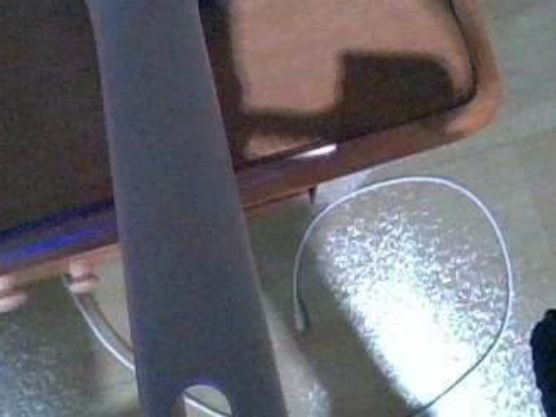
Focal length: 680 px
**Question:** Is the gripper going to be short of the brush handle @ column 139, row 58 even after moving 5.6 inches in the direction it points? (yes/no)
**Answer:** no

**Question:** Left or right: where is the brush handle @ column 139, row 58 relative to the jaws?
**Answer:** left

